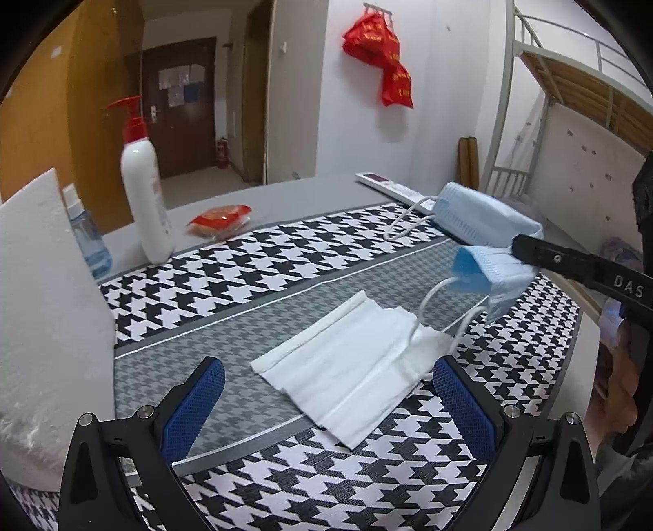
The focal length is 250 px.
the point at (407, 305) camera distance (cm) = 23
measured depth of the point at (286, 487) (cm) = 11
distance camera to the point at (445, 343) (cm) = 19
camera depth of the point at (490, 186) (cm) = 115
the point at (151, 122) → the point at (445, 343) length (cm) = 385
the point at (151, 122) distance from viewpoint (cm) = 219
less depth (the point at (320, 306) vs the point at (299, 197)) = point at (320, 306)
